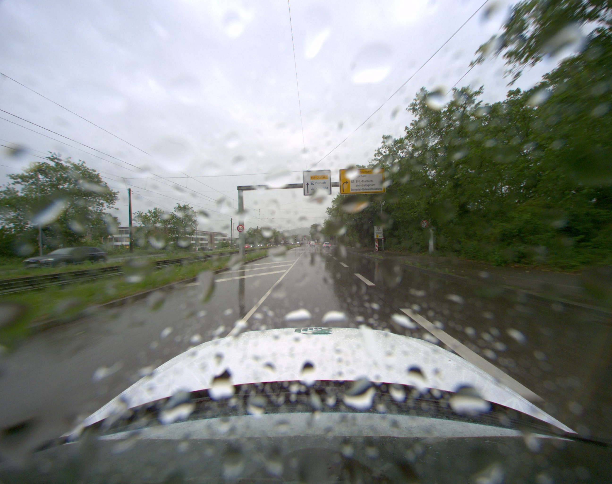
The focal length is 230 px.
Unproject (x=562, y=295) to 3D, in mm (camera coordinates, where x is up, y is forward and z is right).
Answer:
(-1323, 5606, 6162)

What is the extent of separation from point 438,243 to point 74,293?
67.9 ft

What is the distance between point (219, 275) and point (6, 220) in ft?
117

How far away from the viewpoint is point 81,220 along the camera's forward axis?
29336 mm

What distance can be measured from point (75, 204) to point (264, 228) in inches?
1082

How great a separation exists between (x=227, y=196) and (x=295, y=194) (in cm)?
543

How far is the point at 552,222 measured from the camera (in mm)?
11216

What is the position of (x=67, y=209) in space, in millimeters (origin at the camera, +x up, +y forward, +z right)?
(3881, 29194, -30907)

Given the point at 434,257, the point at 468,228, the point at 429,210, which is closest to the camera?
the point at 468,228

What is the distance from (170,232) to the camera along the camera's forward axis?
5246 centimetres

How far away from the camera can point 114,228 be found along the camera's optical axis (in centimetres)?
3147

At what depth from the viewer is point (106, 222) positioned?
101ft

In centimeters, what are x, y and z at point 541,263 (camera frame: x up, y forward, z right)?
(-96, 973, 983)

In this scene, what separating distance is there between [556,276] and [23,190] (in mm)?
51882

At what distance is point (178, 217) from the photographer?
2076 inches

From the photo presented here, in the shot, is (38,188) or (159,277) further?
(38,188)

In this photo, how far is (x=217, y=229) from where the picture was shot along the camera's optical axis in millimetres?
18437

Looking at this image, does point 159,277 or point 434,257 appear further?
point 434,257

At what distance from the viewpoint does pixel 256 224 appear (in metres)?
19.3

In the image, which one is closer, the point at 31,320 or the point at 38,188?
the point at 31,320

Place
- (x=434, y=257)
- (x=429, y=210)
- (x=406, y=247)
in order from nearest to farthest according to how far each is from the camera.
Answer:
(x=434, y=257), (x=429, y=210), (x=406, y=247)

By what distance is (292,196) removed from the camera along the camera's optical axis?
60.8 feet

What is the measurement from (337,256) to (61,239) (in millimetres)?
35431
